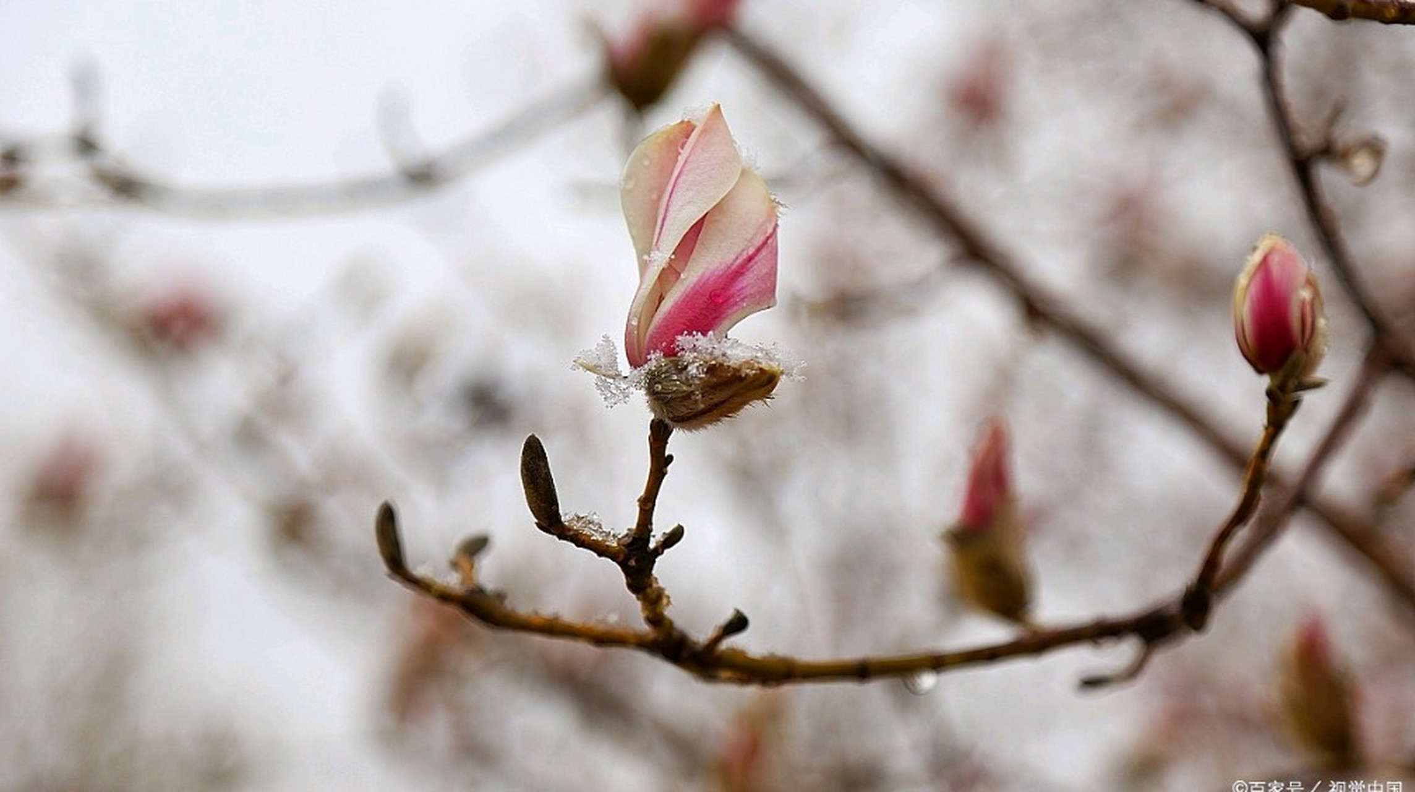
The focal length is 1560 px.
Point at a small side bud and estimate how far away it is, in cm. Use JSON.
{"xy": [991, 534], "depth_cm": 38.2}
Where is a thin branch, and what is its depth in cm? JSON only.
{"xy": [785, 665], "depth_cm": 27.7}
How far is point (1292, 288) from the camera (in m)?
0.253
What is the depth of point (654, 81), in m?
0.525
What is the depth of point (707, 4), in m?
0.534
